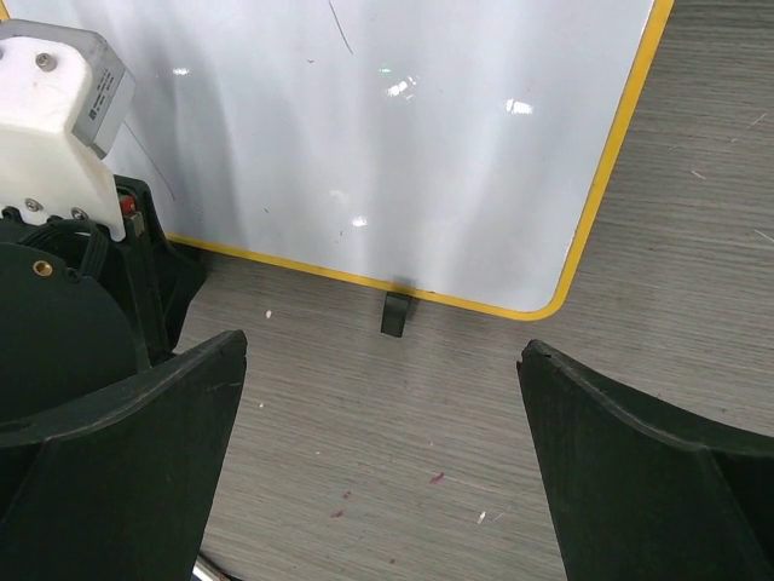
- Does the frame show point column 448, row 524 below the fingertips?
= yes
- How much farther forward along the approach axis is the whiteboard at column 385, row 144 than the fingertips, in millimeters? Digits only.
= 112
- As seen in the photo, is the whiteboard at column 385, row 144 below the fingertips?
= no
